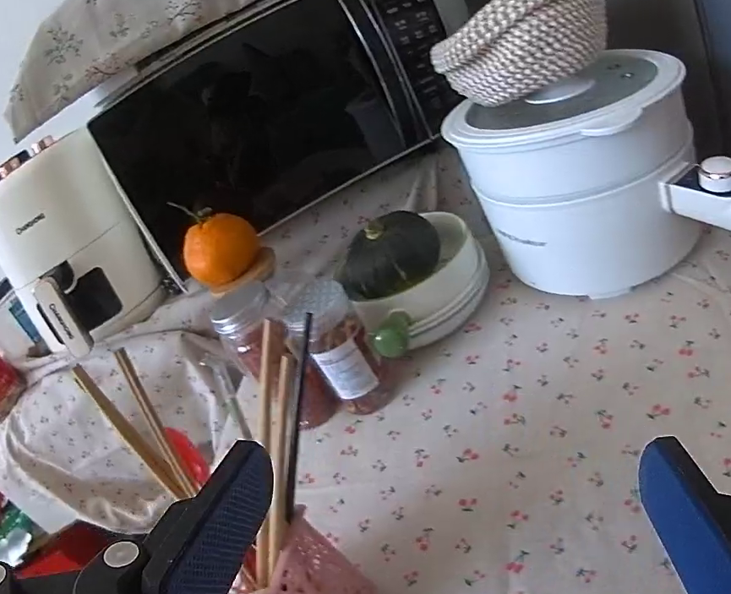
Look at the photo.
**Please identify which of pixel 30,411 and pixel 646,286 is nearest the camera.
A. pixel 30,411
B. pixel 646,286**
B

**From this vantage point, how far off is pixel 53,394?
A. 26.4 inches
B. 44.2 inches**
A

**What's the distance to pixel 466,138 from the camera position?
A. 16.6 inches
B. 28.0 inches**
A

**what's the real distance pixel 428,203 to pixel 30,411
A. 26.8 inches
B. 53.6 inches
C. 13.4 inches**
A

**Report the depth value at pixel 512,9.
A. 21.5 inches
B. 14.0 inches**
B

